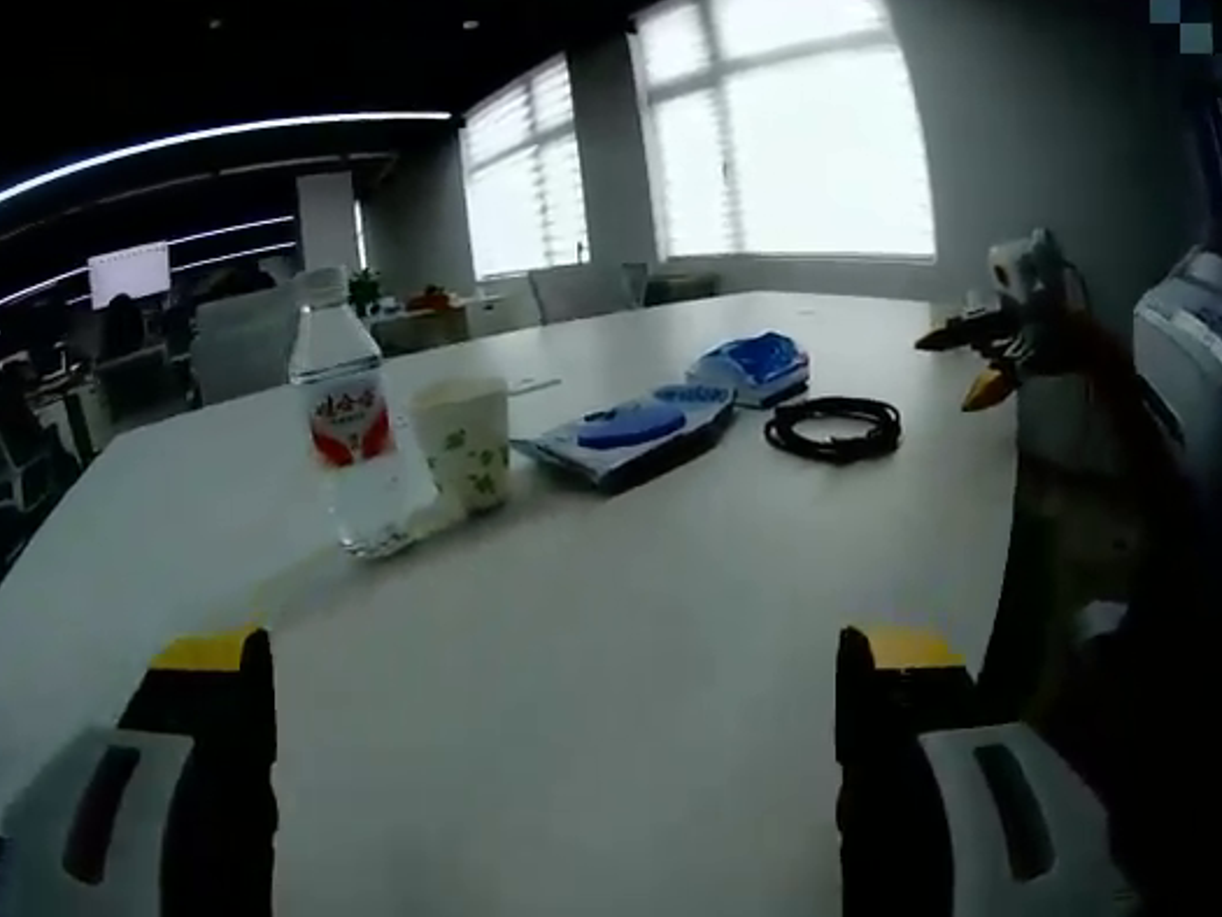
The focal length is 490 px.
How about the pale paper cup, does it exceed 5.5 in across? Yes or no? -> no
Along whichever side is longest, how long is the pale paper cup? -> 3.5 in
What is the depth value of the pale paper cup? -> 12.0 in
